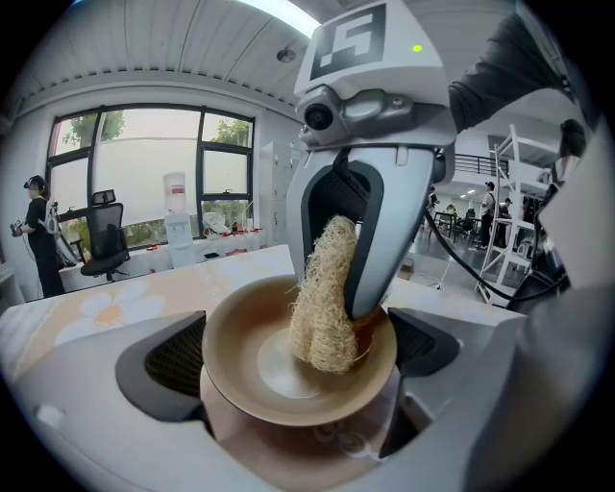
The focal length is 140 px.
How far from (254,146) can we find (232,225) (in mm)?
1499

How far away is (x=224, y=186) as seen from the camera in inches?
86.58

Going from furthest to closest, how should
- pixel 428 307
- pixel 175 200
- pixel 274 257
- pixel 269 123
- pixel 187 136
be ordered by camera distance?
1. pixel 269 123
2. pixel 187 136
3. pixel 175 200
4. pixel 274 257
5. pixel 428 307

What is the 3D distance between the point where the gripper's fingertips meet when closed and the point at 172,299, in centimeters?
19.4

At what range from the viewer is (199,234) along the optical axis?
2036 mm

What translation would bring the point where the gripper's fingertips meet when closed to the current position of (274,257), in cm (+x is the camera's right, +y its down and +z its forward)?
(-7.6, -2.1, 22.3)

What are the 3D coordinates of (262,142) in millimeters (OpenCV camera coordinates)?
(-710, -1758, 2185)

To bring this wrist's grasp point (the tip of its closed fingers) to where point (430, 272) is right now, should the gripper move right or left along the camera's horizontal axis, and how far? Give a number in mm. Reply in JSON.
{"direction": "right", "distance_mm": 1910}

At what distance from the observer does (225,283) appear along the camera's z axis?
207 mm

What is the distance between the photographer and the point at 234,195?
2352 mm

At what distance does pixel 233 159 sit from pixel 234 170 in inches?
8.19

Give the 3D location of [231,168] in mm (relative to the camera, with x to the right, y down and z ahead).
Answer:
(-1254, -1294, 2198)

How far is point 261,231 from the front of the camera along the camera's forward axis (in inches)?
92.04

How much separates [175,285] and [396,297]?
1.108 feet

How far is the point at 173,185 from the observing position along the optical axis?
4.174 feet

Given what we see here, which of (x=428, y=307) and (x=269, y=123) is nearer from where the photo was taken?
(x=428, y=307)

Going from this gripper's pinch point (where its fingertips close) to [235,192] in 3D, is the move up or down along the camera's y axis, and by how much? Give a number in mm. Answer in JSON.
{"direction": "up", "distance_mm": 951}

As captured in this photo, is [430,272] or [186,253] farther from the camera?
[430,272]

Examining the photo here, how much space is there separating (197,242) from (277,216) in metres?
1.255

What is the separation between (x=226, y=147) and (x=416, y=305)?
114.87 inches

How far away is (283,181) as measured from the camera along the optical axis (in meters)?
2.143

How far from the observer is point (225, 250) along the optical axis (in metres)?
1.970

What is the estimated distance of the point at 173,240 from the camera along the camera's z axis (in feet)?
4.458

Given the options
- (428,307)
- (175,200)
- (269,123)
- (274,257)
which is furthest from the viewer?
(269,123)

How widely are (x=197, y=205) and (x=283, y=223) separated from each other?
1424mm

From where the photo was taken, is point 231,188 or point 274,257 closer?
point 274,257

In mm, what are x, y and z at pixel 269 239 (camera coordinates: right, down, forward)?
(-555, -56, 2323)
